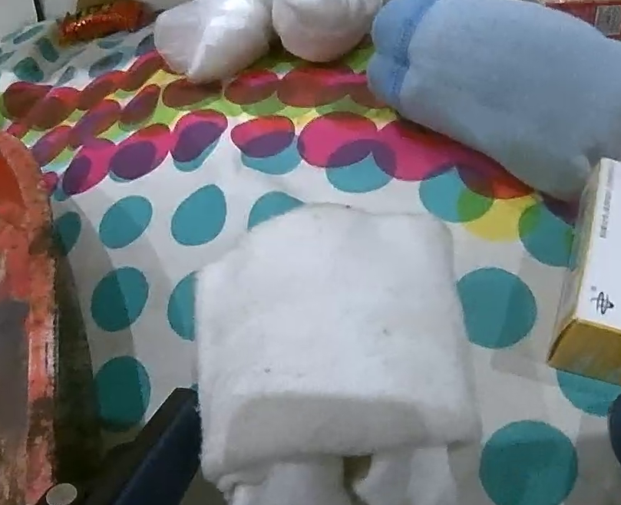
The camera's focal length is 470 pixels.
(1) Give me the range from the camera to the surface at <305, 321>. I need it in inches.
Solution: 3.2 inches
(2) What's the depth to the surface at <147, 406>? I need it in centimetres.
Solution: 13.0 centimetres
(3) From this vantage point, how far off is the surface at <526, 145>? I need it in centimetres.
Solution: 12.3 centimetres
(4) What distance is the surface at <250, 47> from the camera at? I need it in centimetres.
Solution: 19.5 centimetres
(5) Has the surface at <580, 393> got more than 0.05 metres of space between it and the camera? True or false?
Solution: True
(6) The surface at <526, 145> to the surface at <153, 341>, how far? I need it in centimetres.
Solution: 12.7 centimetres
